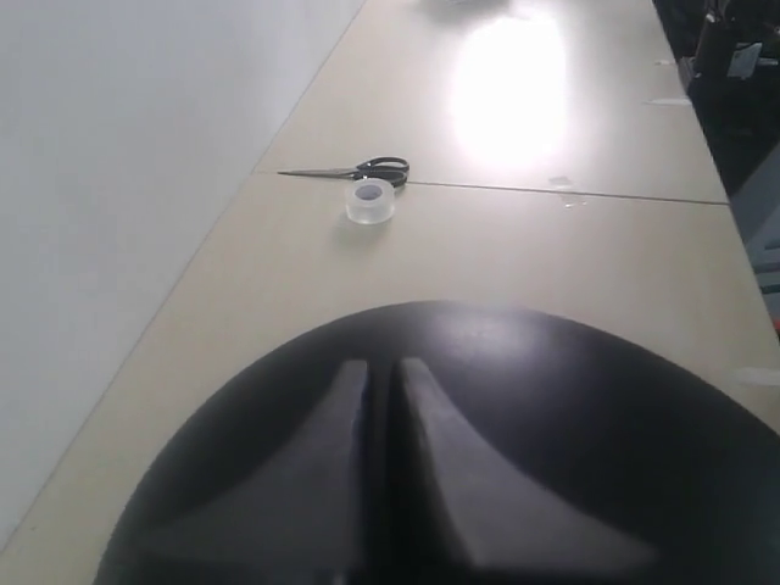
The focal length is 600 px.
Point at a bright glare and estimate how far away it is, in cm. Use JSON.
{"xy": [507, 106], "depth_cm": 104.3}
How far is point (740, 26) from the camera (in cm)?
111.2
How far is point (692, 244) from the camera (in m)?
0.758
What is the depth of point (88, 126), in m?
0.594
